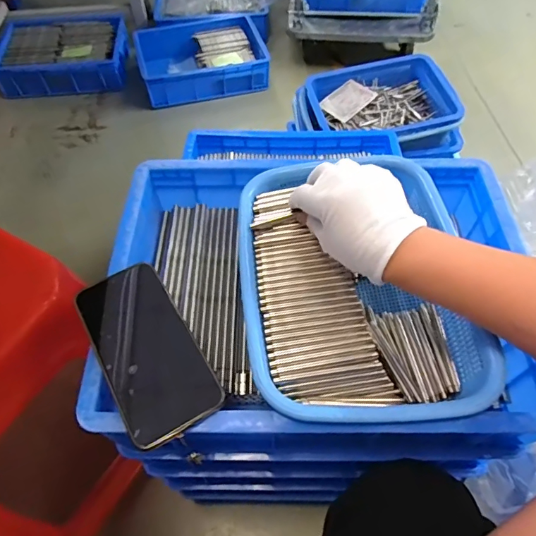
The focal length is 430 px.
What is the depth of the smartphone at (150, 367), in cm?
36.5
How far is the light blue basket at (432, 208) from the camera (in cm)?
43.2
